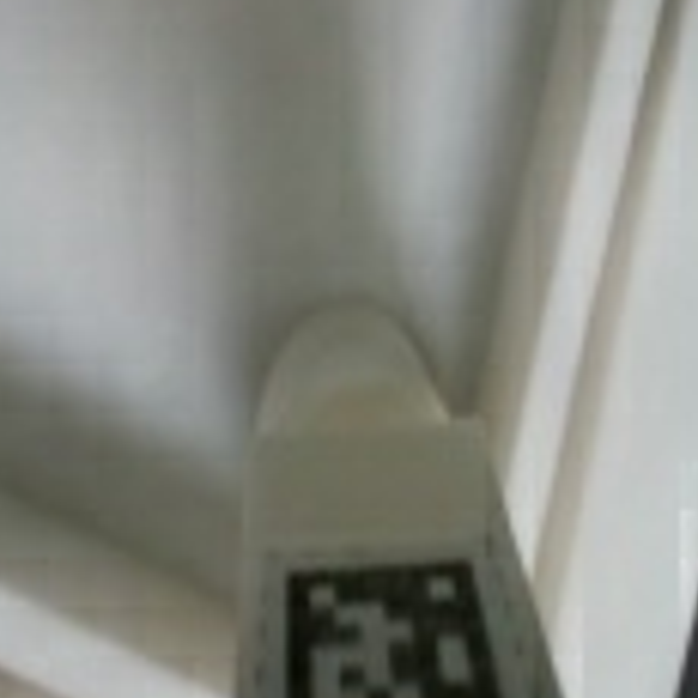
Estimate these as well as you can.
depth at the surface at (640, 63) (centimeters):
13.6
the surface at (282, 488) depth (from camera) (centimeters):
9.9
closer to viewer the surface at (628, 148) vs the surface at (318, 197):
surface at (628, 148)
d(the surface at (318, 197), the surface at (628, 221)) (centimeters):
5.0
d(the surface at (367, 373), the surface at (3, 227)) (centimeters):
6.1
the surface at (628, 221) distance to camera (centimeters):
13.8
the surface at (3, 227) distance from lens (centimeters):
15.5
